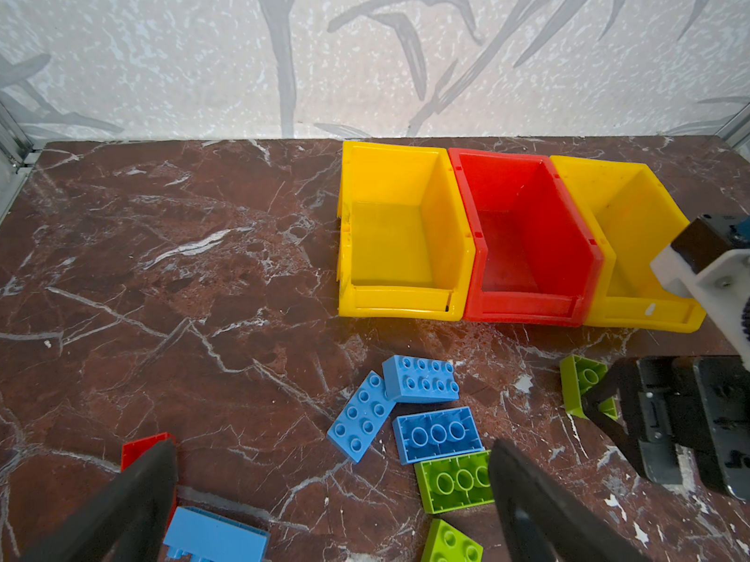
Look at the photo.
- If the gripper moves 0.038 m straight forward, do its fingertips overshoot the position level with the green brick at pixel column 453, row 481? Answer yes or no.
- no
- With the gripper fixed, is moving the blue lego at pixel column 438, row 434 to the right what it would take to align them? Answer yes or no.
- no
- If the goal is to widen the gap to the green brick at pixel column 453, row 481, should the gripper travel up or down in the image?
- up
- Tell me if the fingertips are on the left or right side of the green brick at pixel column 453, row 481 as seen in the image.
- left
